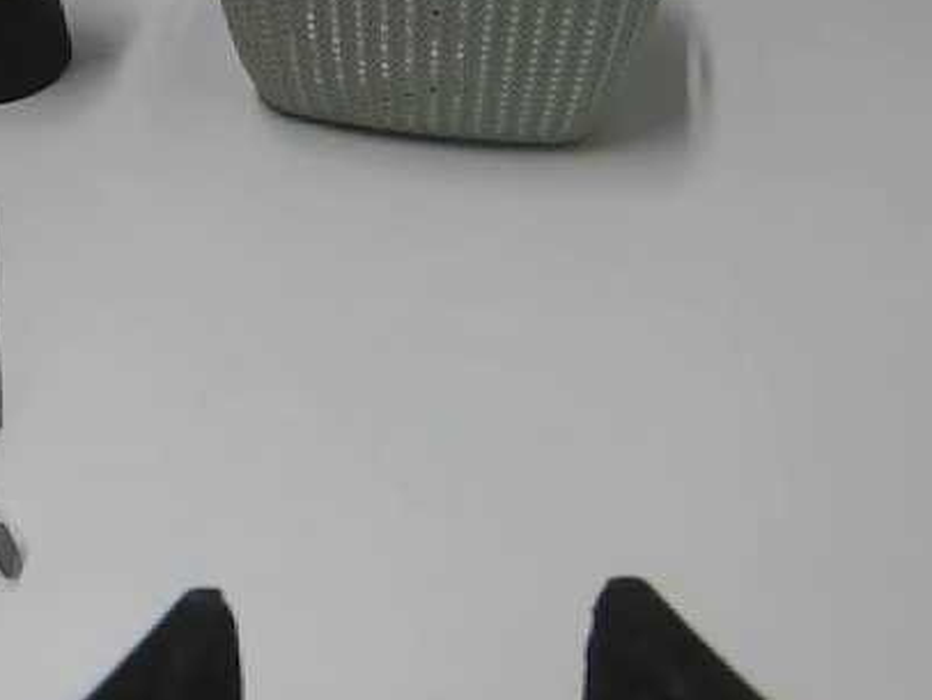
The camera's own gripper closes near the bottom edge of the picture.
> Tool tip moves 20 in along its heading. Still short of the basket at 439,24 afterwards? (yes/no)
no
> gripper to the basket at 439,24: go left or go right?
right
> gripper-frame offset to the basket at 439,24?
right: 0.6 in, up: 1.4 in and forward: 15.5 in
